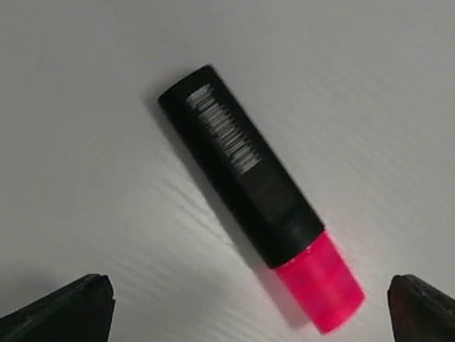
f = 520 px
From the lens, the pink-capped highlighter is about 18 cm away.
Seen from the wrist camera, the pink cap is offset from the fingertips by 2 cm right.
In the pointing direction, the distance still to close between the jaws and the pink cap is 2 cm.
